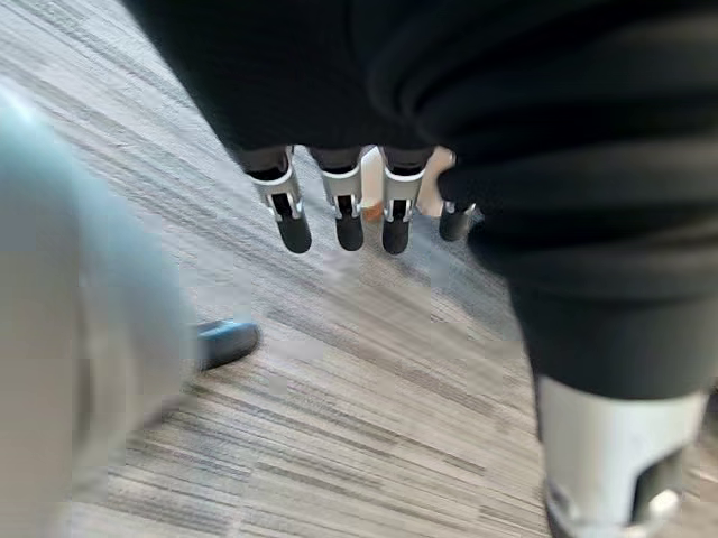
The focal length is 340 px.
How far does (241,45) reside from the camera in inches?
2.42

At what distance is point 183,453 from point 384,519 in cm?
38.2

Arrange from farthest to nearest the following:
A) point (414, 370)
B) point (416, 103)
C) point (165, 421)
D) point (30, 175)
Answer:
point (414, 370) → point (165, 421) → point (30, 175) → point (416, 103)

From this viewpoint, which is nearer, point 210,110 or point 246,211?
point 210,110

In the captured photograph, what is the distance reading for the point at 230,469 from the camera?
0.527m

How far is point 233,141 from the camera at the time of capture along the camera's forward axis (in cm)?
8.9

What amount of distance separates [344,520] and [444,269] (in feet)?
1.686

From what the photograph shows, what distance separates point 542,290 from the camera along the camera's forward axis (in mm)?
60

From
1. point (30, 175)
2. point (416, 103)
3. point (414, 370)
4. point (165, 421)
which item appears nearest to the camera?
point (416, 103)

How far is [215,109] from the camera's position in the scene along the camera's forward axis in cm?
7.8

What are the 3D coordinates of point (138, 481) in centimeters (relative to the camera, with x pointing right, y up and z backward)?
(-32.1, -28.2, -47.4)

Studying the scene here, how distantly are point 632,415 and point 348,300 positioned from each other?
1.912 feet

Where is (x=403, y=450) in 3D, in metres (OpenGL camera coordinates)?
(0.068, -0.335, -0.667)

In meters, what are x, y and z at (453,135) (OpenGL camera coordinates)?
(0.015, 0.026, -0.060)

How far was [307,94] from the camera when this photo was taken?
71mm

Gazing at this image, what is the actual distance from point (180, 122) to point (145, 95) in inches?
2.16

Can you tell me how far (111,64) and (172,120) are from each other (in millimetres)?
101

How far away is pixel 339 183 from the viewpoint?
0.474ft

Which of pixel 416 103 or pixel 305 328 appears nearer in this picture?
pixel 416 103

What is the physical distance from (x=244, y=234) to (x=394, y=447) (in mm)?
485

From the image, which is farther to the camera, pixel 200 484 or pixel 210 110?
pixel 200 484

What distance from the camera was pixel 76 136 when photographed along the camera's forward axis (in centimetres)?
46.2

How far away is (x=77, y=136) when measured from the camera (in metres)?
0.462
